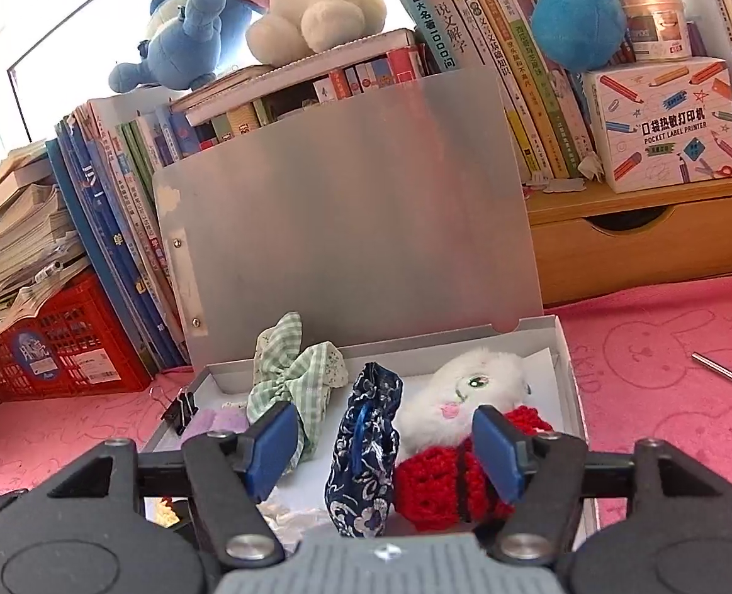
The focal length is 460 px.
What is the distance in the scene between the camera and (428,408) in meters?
0.258

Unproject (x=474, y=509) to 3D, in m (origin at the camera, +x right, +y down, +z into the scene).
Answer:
(0.051, 0.102, 0.204)

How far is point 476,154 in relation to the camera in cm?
30.9

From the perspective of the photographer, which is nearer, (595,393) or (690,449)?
(690,449)

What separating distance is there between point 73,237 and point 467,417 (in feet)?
1.320

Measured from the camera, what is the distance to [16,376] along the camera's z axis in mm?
534

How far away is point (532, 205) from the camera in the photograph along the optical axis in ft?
1.153

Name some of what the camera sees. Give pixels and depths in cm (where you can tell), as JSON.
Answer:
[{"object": "blue floral pouch", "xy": [367, 446]}, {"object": "white plush", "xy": [471, 390], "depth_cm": 25.6}, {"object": "open grey box", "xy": [559, 353]}, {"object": "green checked bow", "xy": [294, 376], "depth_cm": 31.6}]

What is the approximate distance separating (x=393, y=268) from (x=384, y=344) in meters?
0.058

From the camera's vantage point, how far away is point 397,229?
0.343 meters

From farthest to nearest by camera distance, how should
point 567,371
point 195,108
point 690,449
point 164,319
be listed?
point 164,319, point 195,108, point 567,371, point 690,449

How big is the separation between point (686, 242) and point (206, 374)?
42.0 centimetres

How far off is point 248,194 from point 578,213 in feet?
0.867

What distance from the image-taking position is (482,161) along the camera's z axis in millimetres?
309

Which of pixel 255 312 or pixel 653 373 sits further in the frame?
pixel 255 312

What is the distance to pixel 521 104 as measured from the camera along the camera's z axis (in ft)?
1.171

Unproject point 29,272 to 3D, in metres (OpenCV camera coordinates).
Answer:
(-0.349, -0.026, 0.395)

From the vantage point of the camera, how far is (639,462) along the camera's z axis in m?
0.074
